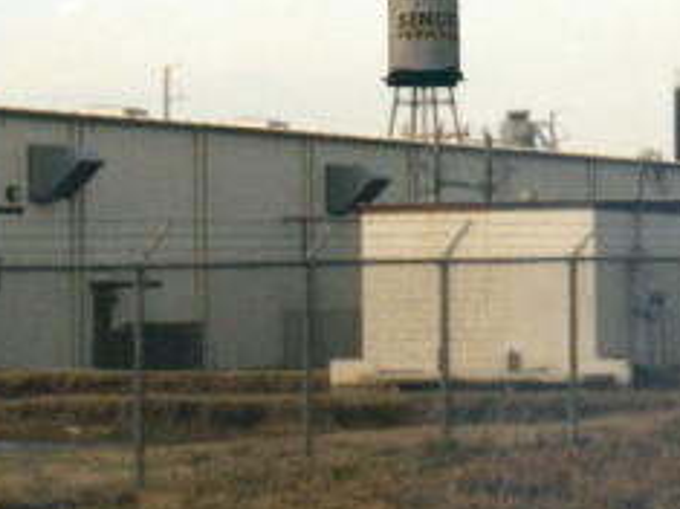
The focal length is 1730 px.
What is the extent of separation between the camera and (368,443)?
18540 mm

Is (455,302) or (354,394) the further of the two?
(455,302)

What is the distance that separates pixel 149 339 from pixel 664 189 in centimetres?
1974

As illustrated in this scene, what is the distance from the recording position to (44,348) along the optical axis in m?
39.8

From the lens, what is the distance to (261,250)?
44.8m

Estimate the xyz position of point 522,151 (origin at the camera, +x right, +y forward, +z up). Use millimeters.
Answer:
(5246, 49591, 2953)

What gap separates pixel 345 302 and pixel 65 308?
9291 millimetres

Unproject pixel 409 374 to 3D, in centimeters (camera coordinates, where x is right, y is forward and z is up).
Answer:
(131, 3258, -225)

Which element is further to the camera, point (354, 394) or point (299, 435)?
point (354, 394)

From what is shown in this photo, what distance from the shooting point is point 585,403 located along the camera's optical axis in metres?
23.5

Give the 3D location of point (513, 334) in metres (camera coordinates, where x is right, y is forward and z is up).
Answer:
(3.22, 32.04, -1.48)

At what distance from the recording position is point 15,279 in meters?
39.6

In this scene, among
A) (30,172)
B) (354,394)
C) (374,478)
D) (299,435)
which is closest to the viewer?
(374,478)

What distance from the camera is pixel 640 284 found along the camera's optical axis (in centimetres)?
3419

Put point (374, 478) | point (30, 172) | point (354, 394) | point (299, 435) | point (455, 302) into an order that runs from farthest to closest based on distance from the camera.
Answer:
point (30, 172) > point (455, 302) > point (354, 394) > point (299, 435) > point (374, 478)

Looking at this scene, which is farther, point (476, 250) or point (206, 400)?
point (476, 250)

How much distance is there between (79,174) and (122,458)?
2330 cm

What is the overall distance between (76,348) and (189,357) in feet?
8.64

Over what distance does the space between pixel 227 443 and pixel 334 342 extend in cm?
2480

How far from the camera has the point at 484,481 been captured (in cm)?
1456

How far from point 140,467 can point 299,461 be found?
102 inches

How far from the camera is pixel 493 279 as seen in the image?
32.0 metres

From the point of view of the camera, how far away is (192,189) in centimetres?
4333
